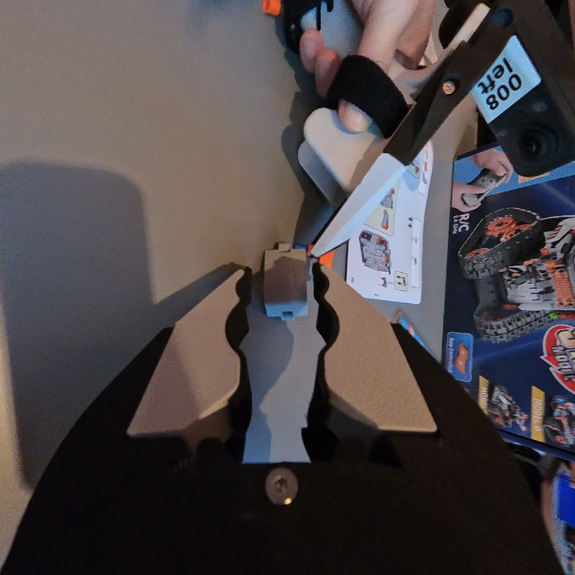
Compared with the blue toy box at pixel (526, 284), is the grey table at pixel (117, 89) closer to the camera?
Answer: Yes
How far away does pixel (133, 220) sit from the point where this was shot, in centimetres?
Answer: 12
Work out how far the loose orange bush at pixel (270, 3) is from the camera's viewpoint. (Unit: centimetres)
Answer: 16
